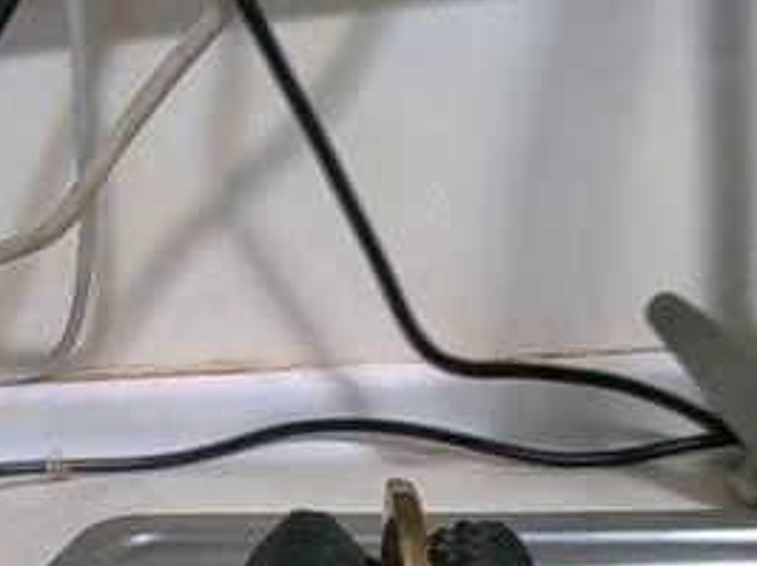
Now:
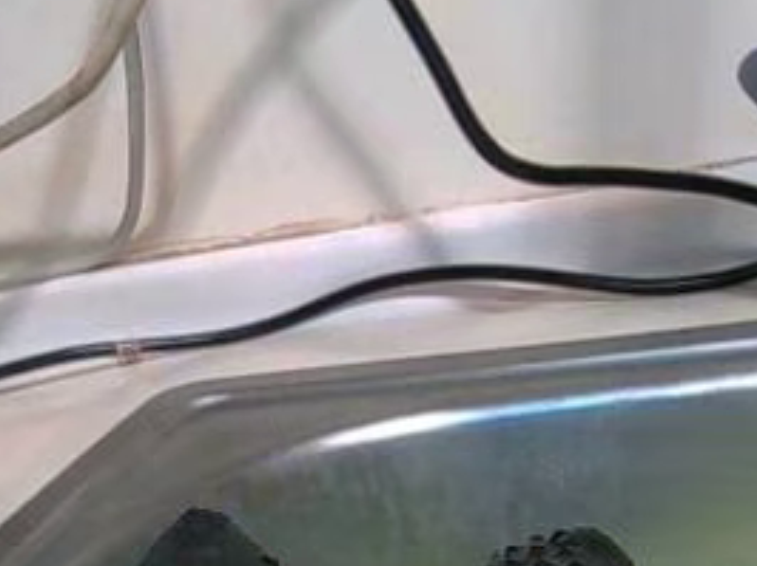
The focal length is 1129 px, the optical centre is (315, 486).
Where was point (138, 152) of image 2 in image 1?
[79, 281]
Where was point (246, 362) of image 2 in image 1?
[173, 494]
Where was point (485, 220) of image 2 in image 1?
[404, 378]
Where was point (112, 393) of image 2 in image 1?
[43, 514]
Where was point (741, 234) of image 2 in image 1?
[630, 418]
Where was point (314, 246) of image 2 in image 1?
[242, 384]
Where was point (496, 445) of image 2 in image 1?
out of view
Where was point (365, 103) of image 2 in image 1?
[301, 261]
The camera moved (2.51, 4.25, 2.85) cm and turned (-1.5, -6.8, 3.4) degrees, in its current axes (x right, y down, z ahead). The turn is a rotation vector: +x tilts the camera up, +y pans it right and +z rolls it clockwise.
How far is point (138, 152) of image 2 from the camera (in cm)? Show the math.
In image 1: (79, 281)
Lens distortion: small
With the camera's turn undone = (79, 281) rotated by (1.5, 6.8, -3.4) degrees = (203, 265)
Disparity in y = 265 - 152 = 113 px
Pixels from centre = 265 - 486 = -221 px
Depth = (focal length * move down - pixels from centre * move ahead) / disparity = (1129 * 4.25 - (-221) * 2.85) / 113 = (4798.25 - (-629.85)) / 113 = 5428.1 / 113 = 48.0 cm
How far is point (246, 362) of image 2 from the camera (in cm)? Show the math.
In image 1: (173, 494)
Lens distortion: small
With the camera's turn undone = (173, 494) rotated by (1.5, 6.8, -3.4) degrees = (308, 469)
Disparity in y = 469 - 362 = 107 px
Pixels from centre = 469 - 486 = -17 px
Depth = (focal length * move down - pixels from centre * move ahead) / disparity = (1129 * 4.25 - (-17) * 2.85) / 107 = (4798.25 - (-48.45)) / 107 = 4846.7 / 107 = 45.3 cm
